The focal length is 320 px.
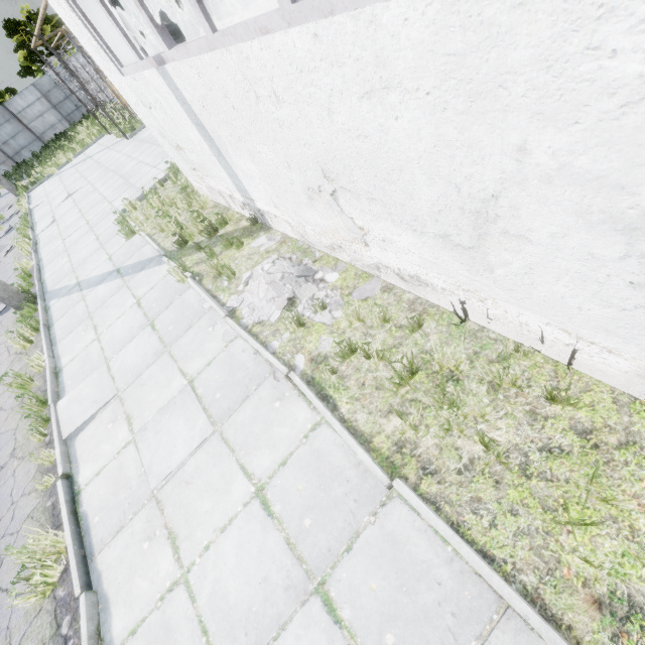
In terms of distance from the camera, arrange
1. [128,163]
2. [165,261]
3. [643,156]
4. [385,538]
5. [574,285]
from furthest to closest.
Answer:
[128,163], [165,261], [385,538], [574,285], [643,156]

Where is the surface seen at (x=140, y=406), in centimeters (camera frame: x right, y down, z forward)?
(-267, 124, 474)

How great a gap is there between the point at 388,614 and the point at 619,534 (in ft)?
5.53

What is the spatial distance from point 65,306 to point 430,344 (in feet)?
28.4

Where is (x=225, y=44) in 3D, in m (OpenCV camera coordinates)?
(-0.90, -2.57, 2.98)

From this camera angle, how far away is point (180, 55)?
3.74 m

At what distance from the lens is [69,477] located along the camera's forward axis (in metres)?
4.48

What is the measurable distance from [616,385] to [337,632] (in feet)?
9.55

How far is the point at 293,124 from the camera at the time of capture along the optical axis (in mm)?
3082

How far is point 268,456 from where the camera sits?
11.4 feet

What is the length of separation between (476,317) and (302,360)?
6.66 ft

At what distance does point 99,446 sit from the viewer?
15.1 ft

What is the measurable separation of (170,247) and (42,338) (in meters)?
3.35

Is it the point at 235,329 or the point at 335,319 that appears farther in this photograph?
the point at 235,329

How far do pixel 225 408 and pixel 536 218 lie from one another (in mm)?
3738

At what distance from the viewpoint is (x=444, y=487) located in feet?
8.84

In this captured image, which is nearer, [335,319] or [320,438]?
[320,438]

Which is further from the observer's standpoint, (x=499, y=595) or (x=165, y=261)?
(x=165, y=261)

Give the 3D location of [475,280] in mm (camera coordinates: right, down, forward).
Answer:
(1365, -374, 2883)

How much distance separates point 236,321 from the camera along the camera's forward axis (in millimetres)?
4969

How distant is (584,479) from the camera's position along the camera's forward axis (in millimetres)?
2379

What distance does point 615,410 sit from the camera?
2533 mm

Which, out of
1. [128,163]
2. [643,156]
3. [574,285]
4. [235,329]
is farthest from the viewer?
[128,163]
